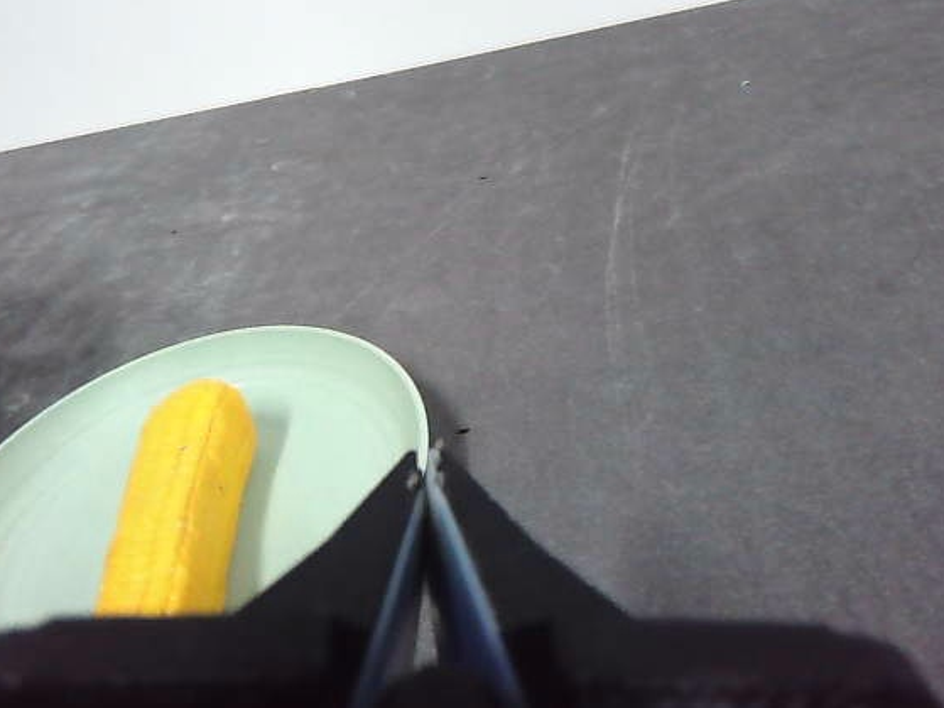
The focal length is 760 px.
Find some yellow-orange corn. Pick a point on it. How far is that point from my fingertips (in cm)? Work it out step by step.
Where the fingertips would meet: pixel (426, 469), depth: about 13.4 cm
Yellow-orange corn: pixel (183, 502), depth: about 25.7 cm
Forward = object depth - fingertip depth = 25.7 - 13.4 = 12.3 cm
Right of the fingertips: about -8.2 cm
Down from the fingertips: about 3.5 cm
Total distance = sqrt(forward^2 + right^2 + down^2) = sqrt(12.3^2 + (-8.2)^2 + 3.5^2) = 15.2 cm
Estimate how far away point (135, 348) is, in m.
0.43
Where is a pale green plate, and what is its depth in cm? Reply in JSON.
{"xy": [9, 544], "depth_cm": 30.7}
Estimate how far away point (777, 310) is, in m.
0.33
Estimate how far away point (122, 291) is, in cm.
48.9
